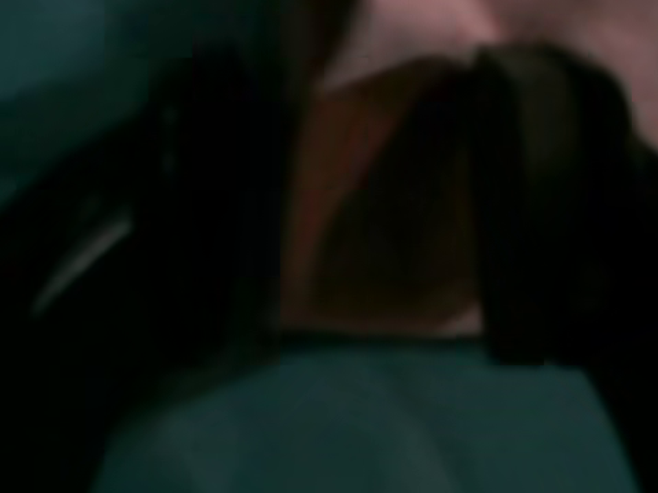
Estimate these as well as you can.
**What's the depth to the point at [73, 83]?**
11.4 centimetres.

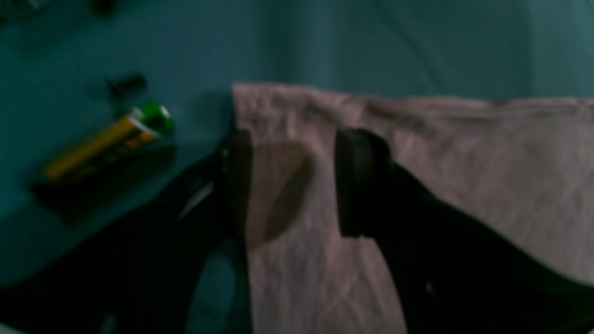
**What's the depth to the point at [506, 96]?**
14.4 centimetres.

